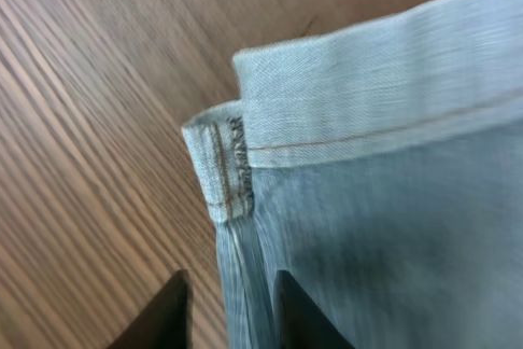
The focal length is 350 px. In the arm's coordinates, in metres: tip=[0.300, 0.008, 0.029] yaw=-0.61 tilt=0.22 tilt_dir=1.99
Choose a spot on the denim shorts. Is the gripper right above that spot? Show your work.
Denim shorts: at (386, 162)
Spot straight below the gripper: (250, 224)
Gap right in the image ≈ 0.043 m
Gap up in the image ≈ 0.028 m
Image right, in the arm's axes = (cos(yaw), sin(yaw)) = (cos(-0.61), sin(-0.61)) = (0.820, -0.573)
Image up, in the arm's axes = (-sin(yaw), cos(yaw)) = (0.573, 0.820)
Move = gap right * image right + gap up * image up = 0.043 * (0.820, -0.573) + 0.028 * (0.573, 0.820) = (0.051, -0.002) m
Target = tip + move = (0.300, 0.008) + (0.051, -0.002) = (0.351, 0.006) m
Distance to move = sqrt(0.051^2 + (-0.002)^2) = 0.051 m
Lined up (within 0.02 m)? 0.051 >= 0.02, so no
